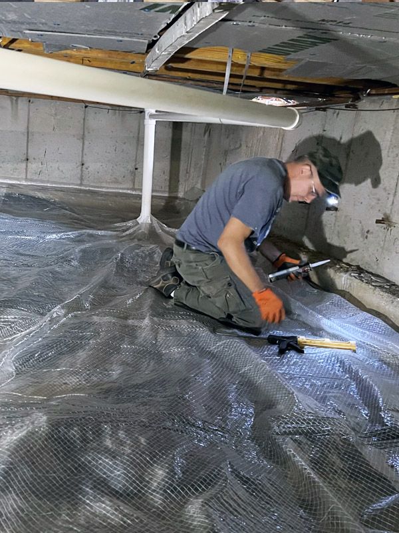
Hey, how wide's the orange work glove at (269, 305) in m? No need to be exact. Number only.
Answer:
0.1
